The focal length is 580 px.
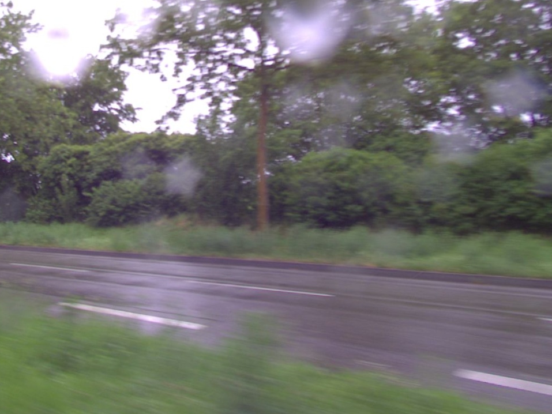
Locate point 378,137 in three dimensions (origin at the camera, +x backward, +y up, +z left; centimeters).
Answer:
(-2779, 309, -451)

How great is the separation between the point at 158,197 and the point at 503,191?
15095 millimetres

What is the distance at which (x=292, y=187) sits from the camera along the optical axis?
2452 centimetres

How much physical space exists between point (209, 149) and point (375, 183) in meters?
6.75

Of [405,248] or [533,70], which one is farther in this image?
[533,70]

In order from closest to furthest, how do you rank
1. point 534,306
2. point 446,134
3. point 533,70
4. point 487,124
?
point 534,306, point 533,70, point 446,134, point 487,124

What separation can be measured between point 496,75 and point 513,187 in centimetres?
838

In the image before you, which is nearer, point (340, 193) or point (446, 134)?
point (340, 193)

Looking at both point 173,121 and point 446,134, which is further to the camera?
point 446,134

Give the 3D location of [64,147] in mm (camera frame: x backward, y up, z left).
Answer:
(-32953, 3513, 12660)

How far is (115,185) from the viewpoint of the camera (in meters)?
29.6

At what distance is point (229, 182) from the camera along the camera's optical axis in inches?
984

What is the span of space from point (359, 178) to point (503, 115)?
7.05 m

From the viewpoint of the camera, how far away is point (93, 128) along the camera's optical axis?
134 feet

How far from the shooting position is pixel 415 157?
27.1 metres

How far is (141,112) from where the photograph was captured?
40.8m

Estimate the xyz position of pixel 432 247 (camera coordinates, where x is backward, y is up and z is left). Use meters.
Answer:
(-13.17, -0.83, -3.23)

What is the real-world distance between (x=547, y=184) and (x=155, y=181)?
55.2 feet

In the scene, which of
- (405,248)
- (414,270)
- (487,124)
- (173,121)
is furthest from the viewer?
(487,124)

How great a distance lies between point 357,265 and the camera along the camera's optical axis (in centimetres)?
1286

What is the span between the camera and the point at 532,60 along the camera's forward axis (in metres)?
25.3

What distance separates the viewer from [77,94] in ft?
126

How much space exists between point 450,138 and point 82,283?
20425mm
